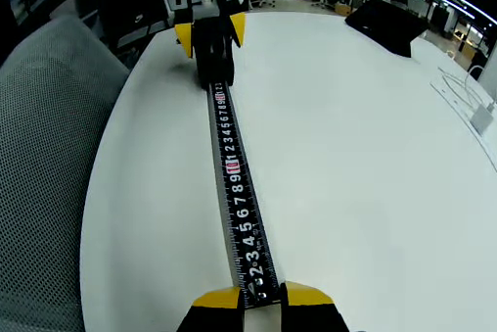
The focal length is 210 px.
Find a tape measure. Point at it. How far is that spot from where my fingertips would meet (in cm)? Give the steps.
Where the fingertips would meet: pixel (262, 283), depth ~ 12.5 cm
Tape measure: pixel (253, 273), depth ~ 12.1 cm
Ahead = object depth - fingertip depth = 12.1 - 12.5 = -0.4 cm
Right of the fingertips ~ -0.6 cm
Down from the fingertips ~ -1.0 cm
Distance = sqrt(ahead**2 + right**2 + down**2) = sqrt((-0.4)**2 + (-0.6)**2 + (-1.0)**2) = 1.2 cm
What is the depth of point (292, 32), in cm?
34.6
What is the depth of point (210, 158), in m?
0.180
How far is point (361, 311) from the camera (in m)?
0.114
